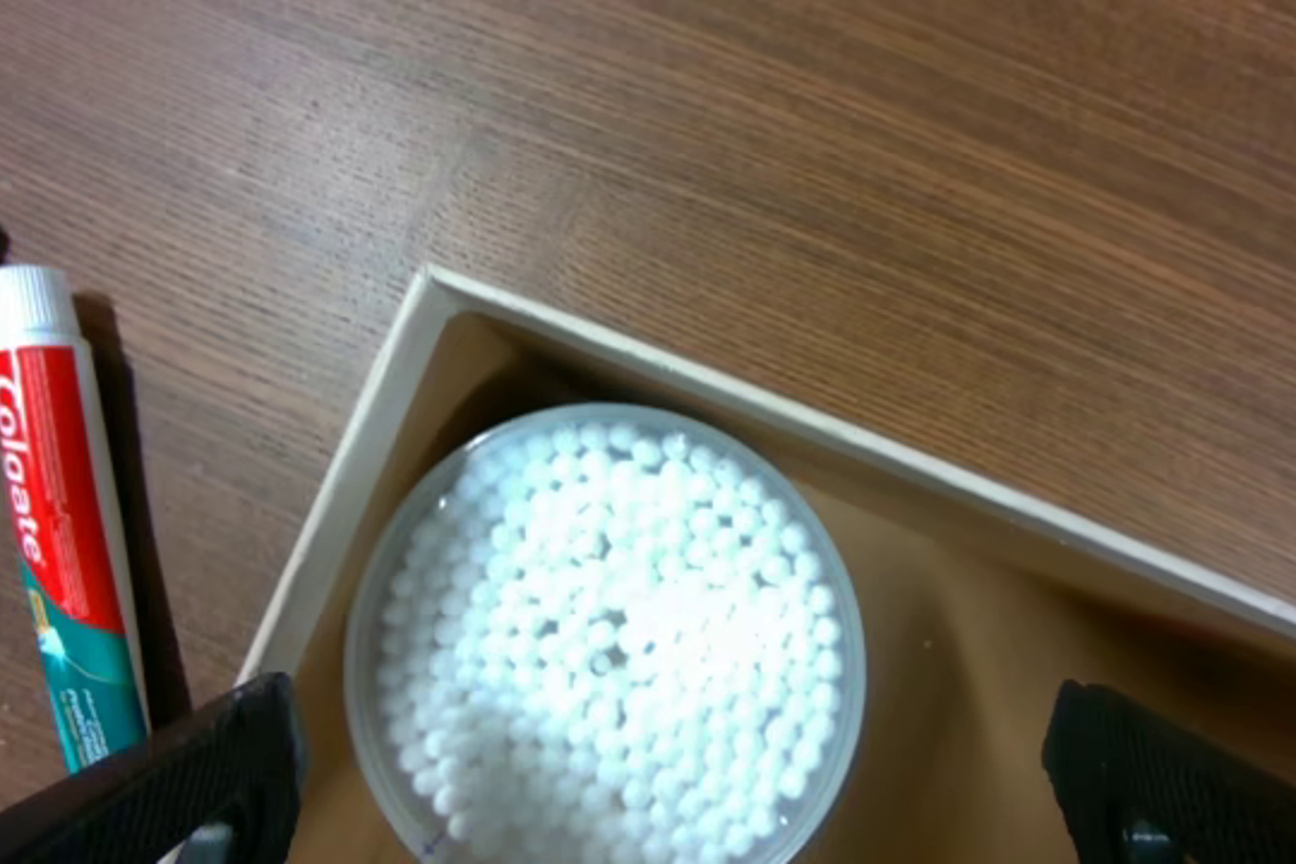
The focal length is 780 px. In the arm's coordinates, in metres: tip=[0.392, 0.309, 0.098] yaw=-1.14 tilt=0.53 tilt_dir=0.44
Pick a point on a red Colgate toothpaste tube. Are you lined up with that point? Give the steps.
Red Colgate toothpaste tube: pixel (56, 457)
Going straight down, the gripper lands at: (696, 669)
Offset right in the image ~ -0.159 m
Offset up in the image ~ 0.036 m
Image right, in the arm's axes = (cos(yaw), sin(yaw)) = (cos(-1.14), sin(-1.14)) = (0.418, -0.909)
Image up, in the arm's axes = (-sin(yaw), cos(yaw)) = (0.909, 0.418)
Move = offset right * image right + offset up * image up = -0.159 * (0.418, -0.909) + 0.036 * (0.909, 0.418) = (-0.034, 0.160) m
Goal = tip + move = (0.392, 0.309) + (-0.034, 0.160) = (0.358, 0.469) m
Length of the move = sqrt((-0.034)**2 + 0.160**2) = 0.164 m
Lined up (within 0.02 m)? 0.164 >= 0.02, so no
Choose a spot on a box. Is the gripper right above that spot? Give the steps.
Box: pixel (1016, 598)
Going straight down, the gripper lands at: (696, 669)
Offset right in the image ~ 0.080 m
Offset up in the image ~ 0.003 m
Image right, in the arm's axes = (cos(yaw), sin(yaw)) = (cos(-1.14), sin(-1.14)) = (0.418, -0.909)
Image up, in the arm's axes = (-sin(yaw), cos(yaw)) = (0.909, 0.418)
Move = offset right * image right + offset up * image up = 0.080 * (0.418, -0.909) + 0.003 * (0.909, 0.418) = (0.036, -0.071) m
Goal = tip + move = (0.392, 0.309) + (0.036, -0.071) = (0.428, 0.238) m
Length of the move = sqrt(0.036**2 + (-0.071)**2) = 0.080 m
Lined up (within 0.02 m)? 0.080 >= 0.02, so no
